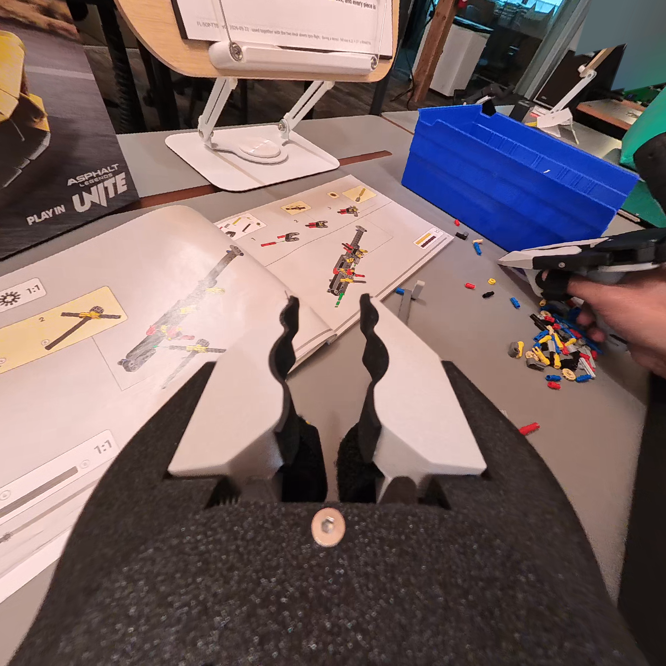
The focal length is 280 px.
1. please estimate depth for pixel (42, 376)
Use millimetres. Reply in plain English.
Pixel (42, 376) sits about 182 mm away.
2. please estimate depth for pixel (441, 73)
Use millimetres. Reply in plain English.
Pixel (441, 73) sits about 4023 mm away.
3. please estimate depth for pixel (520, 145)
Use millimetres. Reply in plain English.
Pixel (520, 145) sits about 489 mm away.
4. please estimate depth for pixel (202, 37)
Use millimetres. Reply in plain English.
Pixel (202, 37) sits about 238 mm away.
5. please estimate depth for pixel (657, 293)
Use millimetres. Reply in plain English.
Pixel (657, 293) sits about 251 mm away.
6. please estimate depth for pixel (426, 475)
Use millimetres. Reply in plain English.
Pixel (426, 475) sits about 63 mm away.
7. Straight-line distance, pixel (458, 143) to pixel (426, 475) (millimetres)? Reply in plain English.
453 mm or so.
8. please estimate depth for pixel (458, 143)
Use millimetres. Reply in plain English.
Approximately 379 mm.
